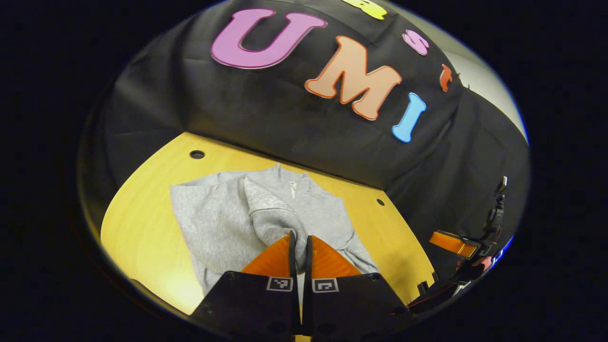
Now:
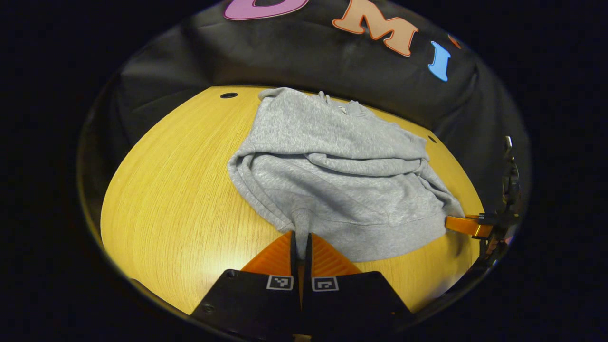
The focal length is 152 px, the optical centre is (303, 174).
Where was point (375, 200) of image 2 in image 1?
hidden
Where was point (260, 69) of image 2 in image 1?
[228, 129]
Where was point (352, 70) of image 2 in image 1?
[311, 140]
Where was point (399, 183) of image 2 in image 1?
hidden
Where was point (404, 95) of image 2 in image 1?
[358, 162]
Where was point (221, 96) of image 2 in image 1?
[191, 153]
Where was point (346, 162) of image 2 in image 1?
hidden
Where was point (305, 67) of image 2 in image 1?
[267, 134]
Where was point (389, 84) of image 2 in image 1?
[344, 153]
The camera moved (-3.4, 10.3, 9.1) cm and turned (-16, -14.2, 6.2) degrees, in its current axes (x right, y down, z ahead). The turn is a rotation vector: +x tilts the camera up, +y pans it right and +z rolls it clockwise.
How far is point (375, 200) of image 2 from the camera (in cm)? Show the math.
Same point in image 1: hidden, so can't triangulate
Depth ≈ 18.3 cm
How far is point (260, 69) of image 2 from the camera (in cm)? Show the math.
Same point in image 1: (228, 129)
Lens distortion: too large to triangulate
Depth ≈ 38.1 cm
